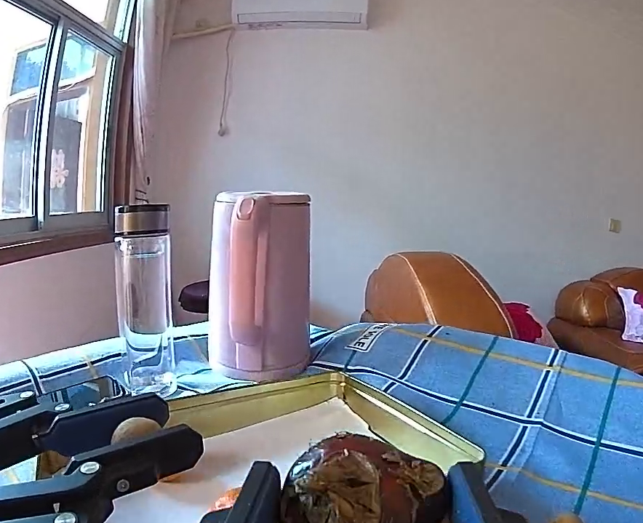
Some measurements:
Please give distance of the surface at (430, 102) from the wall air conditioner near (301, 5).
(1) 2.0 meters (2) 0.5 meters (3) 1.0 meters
3

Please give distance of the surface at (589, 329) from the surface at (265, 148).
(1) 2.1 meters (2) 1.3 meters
1

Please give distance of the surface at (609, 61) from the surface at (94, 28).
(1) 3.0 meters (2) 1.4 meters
1

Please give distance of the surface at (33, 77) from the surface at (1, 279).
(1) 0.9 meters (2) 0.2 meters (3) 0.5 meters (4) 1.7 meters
1

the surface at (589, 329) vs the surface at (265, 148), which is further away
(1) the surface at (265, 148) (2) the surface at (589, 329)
1

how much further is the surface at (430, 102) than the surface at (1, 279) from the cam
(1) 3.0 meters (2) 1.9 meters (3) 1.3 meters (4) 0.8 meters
3

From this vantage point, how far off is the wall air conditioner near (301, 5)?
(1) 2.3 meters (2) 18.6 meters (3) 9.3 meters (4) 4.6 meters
1

